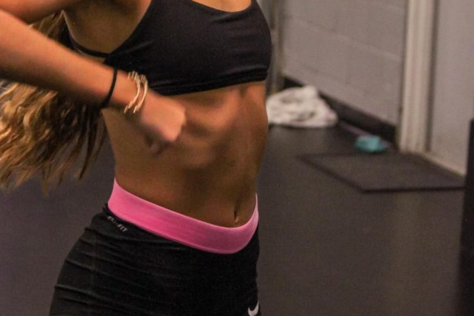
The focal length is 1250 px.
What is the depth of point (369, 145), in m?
5.695
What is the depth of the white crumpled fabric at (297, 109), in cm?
620.3
